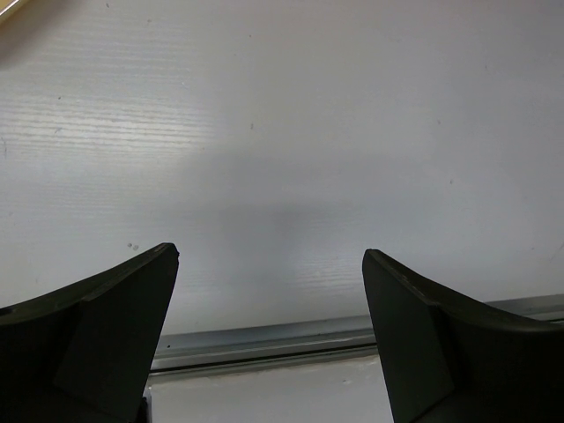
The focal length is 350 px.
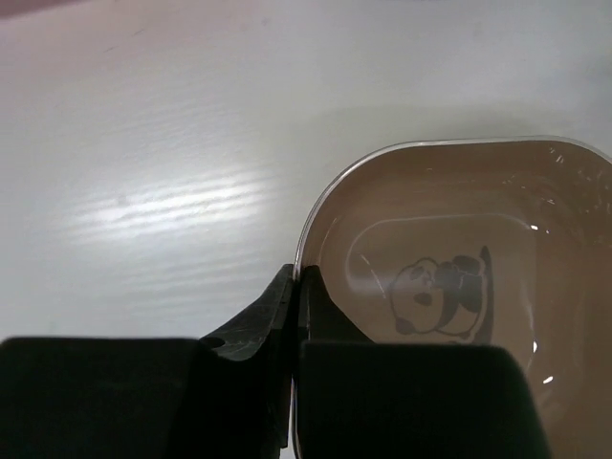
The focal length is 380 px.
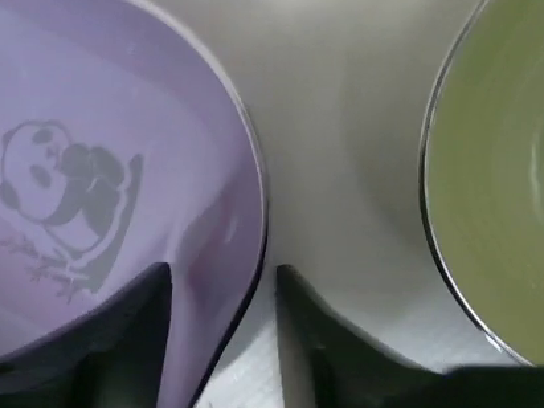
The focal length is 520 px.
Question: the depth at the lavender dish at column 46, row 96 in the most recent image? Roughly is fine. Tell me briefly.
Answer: 0.15 m or so.

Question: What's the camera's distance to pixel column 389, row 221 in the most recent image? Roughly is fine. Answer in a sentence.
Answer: It's roughly 0.14 m from the lens.

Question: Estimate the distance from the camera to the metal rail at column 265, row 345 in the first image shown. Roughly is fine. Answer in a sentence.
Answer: I'd estimate 0.33 m.

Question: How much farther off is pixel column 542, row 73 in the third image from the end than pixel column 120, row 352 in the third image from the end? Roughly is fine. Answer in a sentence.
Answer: It's 0.26 m farther away.

